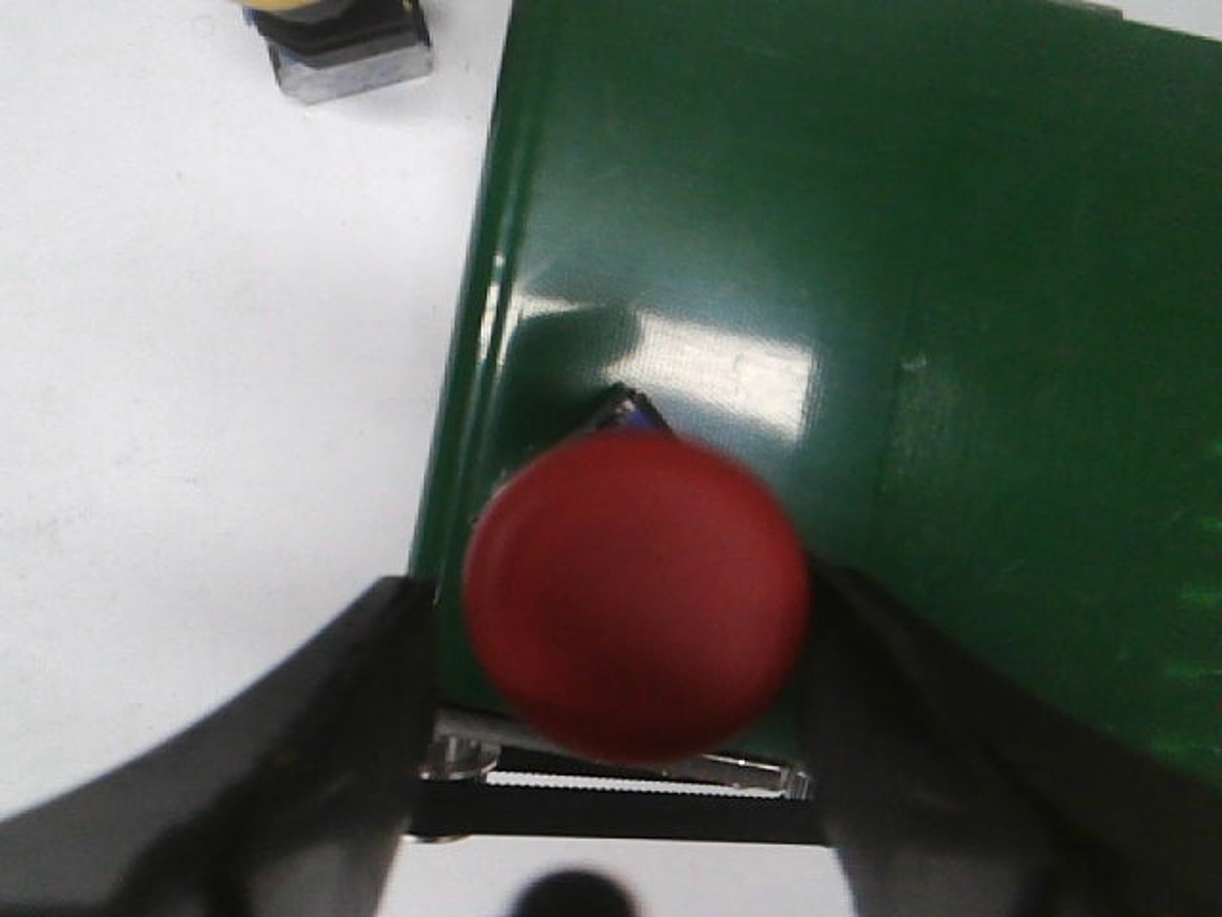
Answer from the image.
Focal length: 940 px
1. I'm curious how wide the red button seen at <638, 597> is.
about 3.9cm
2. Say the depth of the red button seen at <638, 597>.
about 10.6cm
